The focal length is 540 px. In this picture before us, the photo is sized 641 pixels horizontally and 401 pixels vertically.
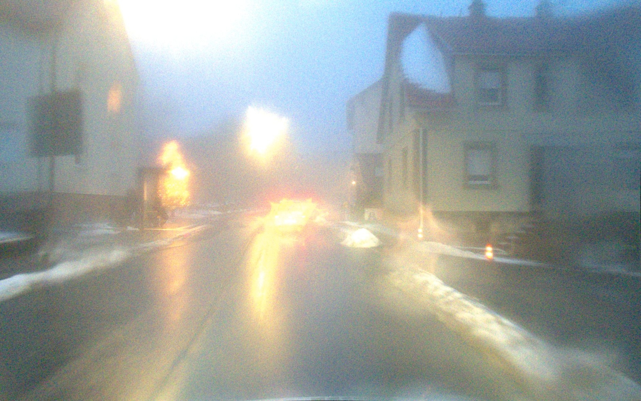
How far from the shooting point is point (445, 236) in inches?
766

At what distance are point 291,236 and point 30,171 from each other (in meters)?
10.8

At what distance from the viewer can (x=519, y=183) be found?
19588 millimetres

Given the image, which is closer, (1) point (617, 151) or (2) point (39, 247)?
(2) point (39, 247)

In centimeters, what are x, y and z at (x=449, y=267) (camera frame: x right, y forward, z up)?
(271, 1183, -148)

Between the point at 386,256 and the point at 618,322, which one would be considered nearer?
the point at 618,322

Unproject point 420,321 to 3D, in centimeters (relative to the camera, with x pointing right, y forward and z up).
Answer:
(118, 672, -148)

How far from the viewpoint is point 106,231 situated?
2015 centimetres

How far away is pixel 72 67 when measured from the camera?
21.8 meters

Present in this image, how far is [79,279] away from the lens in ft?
33.6

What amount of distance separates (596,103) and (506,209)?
4965 mm

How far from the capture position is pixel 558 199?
59.7 ft

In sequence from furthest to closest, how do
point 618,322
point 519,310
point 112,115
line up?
point 112,115 > point 519,310 > point 618,322

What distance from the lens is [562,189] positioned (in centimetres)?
1823

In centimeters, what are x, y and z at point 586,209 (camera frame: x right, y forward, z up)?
(881, 1823, -40)

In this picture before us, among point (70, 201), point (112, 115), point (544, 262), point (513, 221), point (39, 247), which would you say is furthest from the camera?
point (112, 115)

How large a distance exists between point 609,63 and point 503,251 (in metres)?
8.36

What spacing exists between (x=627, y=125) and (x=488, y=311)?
16.2 meters

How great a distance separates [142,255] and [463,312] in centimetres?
1008

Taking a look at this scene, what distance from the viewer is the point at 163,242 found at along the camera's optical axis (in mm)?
17915

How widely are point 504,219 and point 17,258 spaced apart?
1535cm

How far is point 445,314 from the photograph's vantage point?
6.97m

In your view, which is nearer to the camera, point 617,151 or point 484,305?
point 484,305
